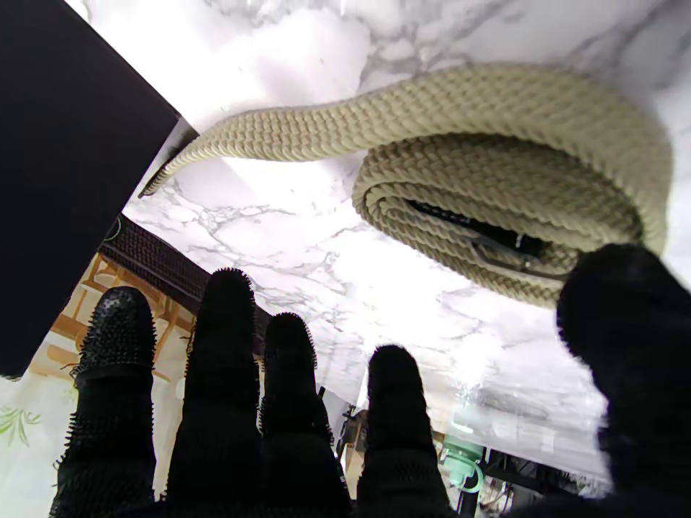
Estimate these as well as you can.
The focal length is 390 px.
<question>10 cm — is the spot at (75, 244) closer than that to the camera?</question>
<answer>no</answer>
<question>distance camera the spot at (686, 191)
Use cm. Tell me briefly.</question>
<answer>Roughly 16.0 cm from the viewpoint.</answer>
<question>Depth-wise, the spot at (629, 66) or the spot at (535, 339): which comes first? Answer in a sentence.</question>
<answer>The spot at (629, 66) is nearer the lens.</answer>
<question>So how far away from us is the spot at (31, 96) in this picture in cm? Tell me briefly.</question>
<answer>Close to 14.0 cm.</answer>
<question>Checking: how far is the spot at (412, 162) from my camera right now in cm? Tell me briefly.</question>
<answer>Estimated at 14.8 cm.</answer>
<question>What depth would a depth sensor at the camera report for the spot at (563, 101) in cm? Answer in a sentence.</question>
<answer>It's roughly 12.1 cm from the lens.</answer>
